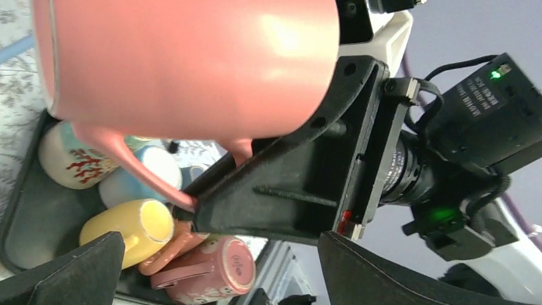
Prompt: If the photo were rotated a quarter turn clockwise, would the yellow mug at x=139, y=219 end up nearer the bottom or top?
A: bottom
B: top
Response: B

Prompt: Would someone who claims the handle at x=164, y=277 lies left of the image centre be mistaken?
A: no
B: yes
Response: A

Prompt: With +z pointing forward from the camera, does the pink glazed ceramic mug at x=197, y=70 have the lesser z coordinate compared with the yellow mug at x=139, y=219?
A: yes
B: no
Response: A

